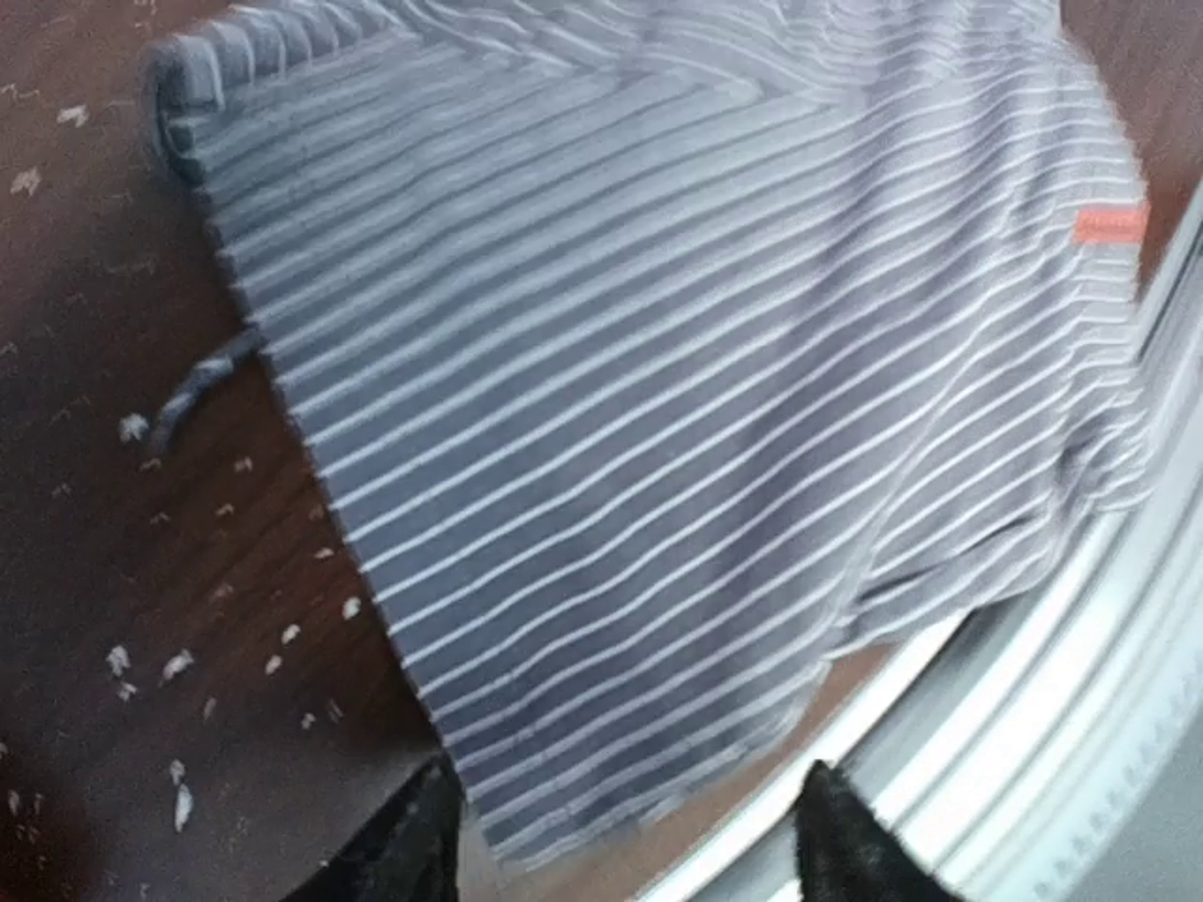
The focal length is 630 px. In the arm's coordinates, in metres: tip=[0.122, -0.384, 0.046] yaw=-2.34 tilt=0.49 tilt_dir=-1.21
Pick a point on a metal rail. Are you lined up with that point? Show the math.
Metal rail: pixel (1053, 750)
Going straight down, the gripper lands at: (592, 719)
Gap right in the picture ≈ 0.146 m
Gap up in the picture ≈ -0.039 m
Picture right, in the arm's axes = (cos(yaw), sin(yaw)) = (cos(-2.34), sin(-2.34)) = (-0.696, -0.718)
Picture up, in the arm's axes = (-sin(yaw), cos(yaw)) = (0.718, -0.696)
Move = gap right × picture right + gap up × picture up = 0.146 × (-0.696, -0.718) + (-0.039) × (0.718, -0.696) = (-0.130, -0.078) m
New position = tip + move = (0.122, -0.384) + (-0.130, -0.078) = (-0.008, -0.462) m
Length of the move = √((-0.130)² + (-0.078)²) = 0.152 m
Lined up (within 0.02 m)? 0.152 ≥ 0.02, so no
